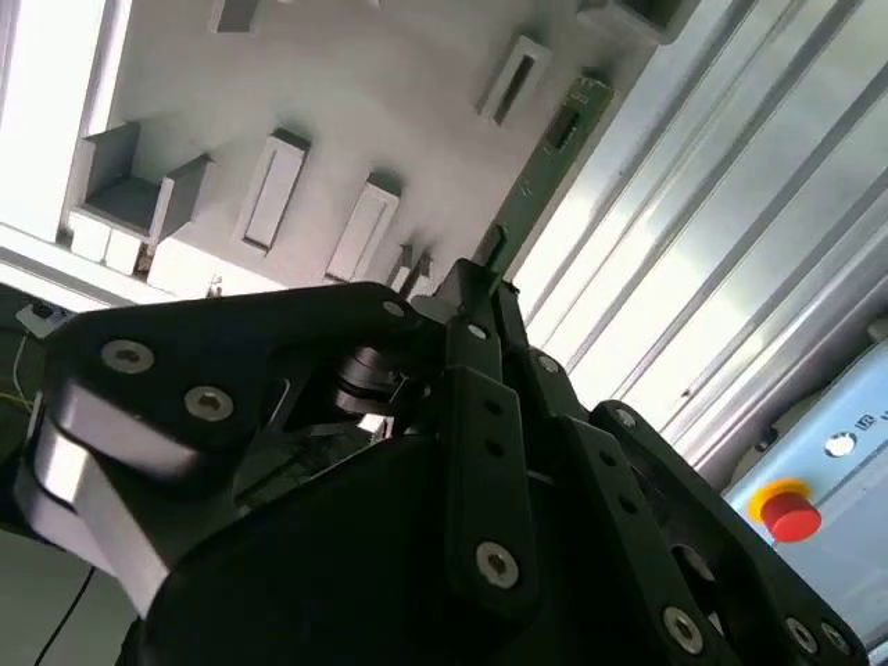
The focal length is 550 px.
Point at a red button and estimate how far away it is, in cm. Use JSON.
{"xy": [791, 519], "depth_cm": 31.2}
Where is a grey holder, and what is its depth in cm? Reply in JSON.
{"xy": [108, 194], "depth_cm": 24.2}
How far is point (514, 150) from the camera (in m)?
0.259
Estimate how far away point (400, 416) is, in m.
0.112
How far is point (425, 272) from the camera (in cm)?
27.8
